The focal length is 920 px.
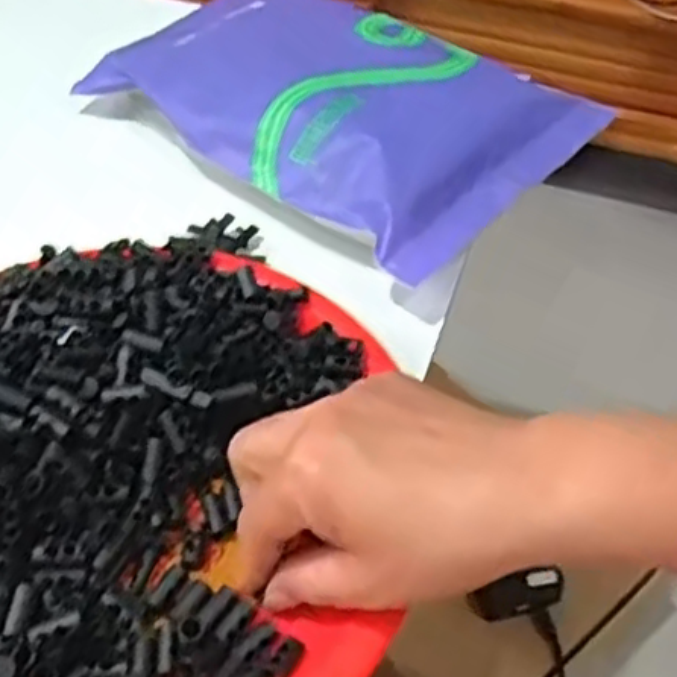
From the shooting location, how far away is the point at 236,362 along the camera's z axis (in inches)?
15.97

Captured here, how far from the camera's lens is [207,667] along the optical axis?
0.344 metres

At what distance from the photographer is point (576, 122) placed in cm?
54.1

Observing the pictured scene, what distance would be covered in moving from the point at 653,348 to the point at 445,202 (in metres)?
1.133

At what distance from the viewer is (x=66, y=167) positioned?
2.479 feet

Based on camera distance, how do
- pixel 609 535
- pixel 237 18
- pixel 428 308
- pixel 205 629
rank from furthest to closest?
pixel 237 18
pixel 428 308
pixel 205 629
pixel 609 535

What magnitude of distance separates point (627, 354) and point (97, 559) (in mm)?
1322

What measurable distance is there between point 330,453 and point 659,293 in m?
1.291

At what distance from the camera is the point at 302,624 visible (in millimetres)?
360

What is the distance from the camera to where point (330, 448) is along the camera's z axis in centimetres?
31.2

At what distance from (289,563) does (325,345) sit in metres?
0.112

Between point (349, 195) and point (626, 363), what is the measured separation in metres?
1.166

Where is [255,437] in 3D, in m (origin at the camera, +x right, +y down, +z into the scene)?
(-0.031, 0.036, 0.350)

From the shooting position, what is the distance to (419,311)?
1.606 feet

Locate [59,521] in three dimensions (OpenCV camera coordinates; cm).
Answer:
(-10.6, 6.9, 36.1)

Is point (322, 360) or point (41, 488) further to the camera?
point (322, 360)

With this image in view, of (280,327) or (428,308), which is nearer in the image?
(280,327)

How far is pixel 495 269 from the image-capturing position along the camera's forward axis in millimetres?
1479

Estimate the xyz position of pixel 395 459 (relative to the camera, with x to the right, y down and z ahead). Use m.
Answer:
(0.019, 0.039, 0.307)

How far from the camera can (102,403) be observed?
0.381 meters

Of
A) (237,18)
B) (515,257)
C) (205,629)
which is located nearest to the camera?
(205,629)

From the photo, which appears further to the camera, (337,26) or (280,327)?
(337,26)

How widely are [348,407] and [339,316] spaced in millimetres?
130
